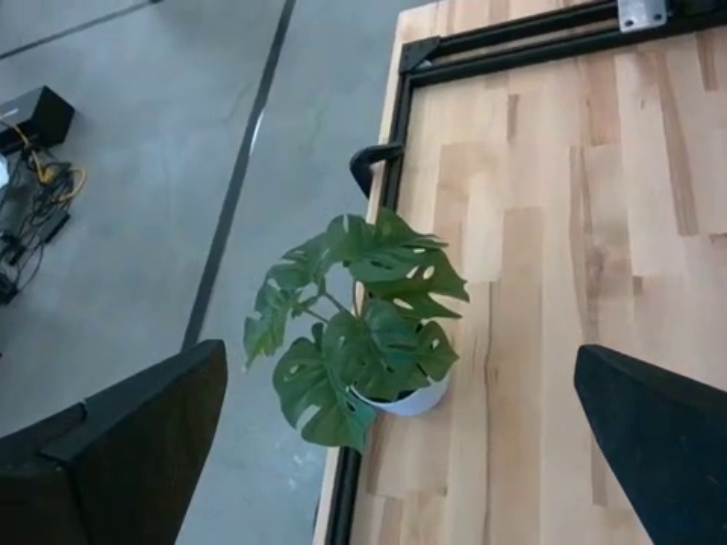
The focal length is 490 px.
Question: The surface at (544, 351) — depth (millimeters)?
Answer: Approx. 506 millimeters

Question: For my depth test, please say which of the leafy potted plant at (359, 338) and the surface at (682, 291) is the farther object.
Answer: The surface at (682, 291)

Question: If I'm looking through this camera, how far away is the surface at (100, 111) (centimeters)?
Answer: Approx. 288.2 centimeters

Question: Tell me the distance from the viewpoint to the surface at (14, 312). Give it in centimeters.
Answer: Approx. 238.7 centimeters

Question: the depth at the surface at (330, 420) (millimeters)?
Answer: Approx. 376 millimeters

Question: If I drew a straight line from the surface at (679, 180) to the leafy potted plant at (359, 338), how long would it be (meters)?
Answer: Approx. 0.409 meters

